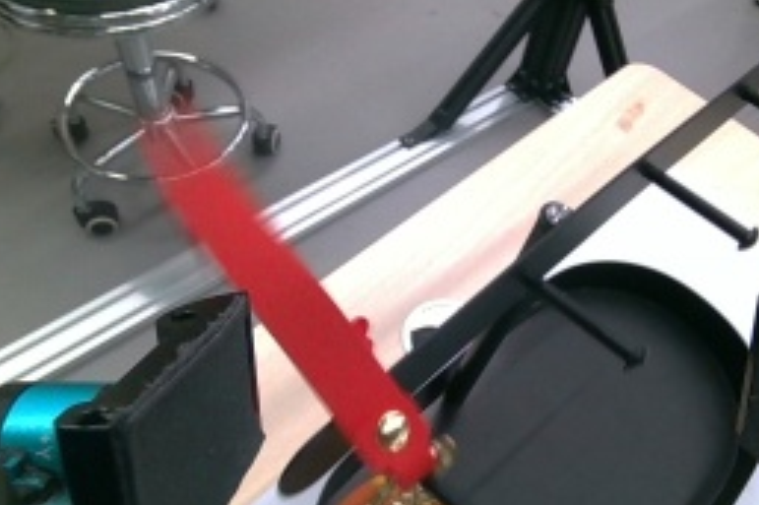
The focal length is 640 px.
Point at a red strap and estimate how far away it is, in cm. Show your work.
Location: (317, 335)
Edge pixels: (265, 321), (316, 281)
Apparent span = √((316 - 265)² + (321 - 281)²) = 65 px
Actual span ≈ 1.6 cm
Depth = focal length · actual span / apparent span = 640 · 1.6 / 65 = 15.8 cm
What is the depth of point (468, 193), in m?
0.471
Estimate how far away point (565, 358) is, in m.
0.383
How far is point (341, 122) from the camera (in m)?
1.349
